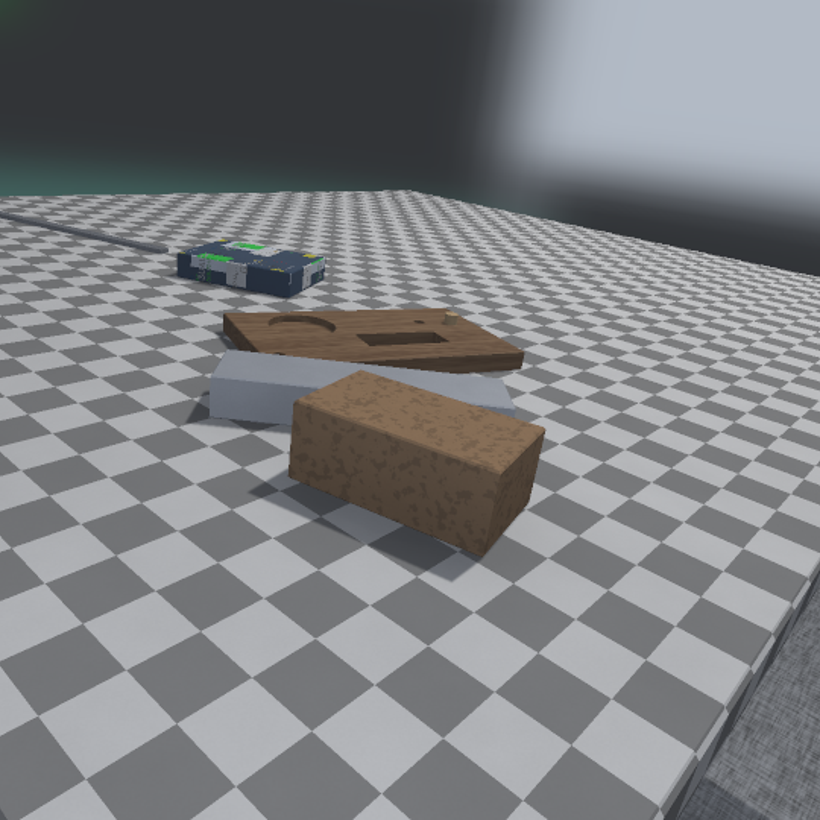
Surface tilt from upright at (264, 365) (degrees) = 90
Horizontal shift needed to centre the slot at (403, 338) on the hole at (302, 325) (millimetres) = 61
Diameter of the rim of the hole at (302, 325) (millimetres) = 41
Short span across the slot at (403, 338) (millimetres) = 21
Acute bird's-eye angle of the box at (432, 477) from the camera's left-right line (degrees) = 28
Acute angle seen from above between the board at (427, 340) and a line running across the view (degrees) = 29
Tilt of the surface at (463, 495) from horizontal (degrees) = 90
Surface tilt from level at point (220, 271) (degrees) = 90
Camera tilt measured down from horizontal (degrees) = 23
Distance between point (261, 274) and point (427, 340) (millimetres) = 147
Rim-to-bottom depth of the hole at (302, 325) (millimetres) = 4
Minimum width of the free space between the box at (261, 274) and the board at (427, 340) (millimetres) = 68
